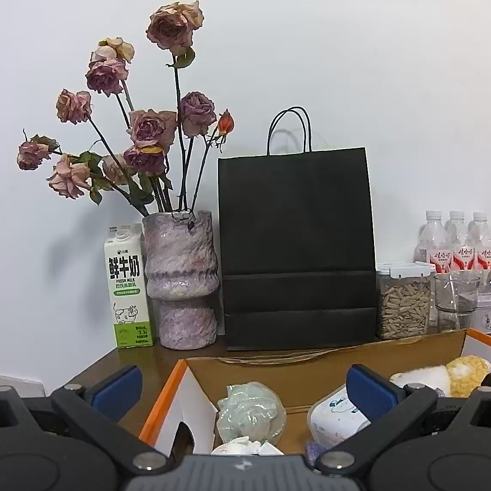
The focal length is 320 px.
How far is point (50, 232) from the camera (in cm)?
69.2
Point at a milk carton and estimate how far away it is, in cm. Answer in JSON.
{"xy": [126, 289], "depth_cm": 57.6}
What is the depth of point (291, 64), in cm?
56.4
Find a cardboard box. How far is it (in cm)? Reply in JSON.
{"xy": [301, 379], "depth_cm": 32.0}
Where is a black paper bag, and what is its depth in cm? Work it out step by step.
Position in the image: (298, 266)
Endpoints: (220, 245), (372, 237)
Apparent span = sqrt((372 - 220)**2 + (245 - 237)**2) = 152 px
Actual span ~ 25.2 cm
Distance from the camera = focal length * actual span / apparent span = 320 * 25.2 / 152 = 53.1 cm
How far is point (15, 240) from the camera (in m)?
0.710
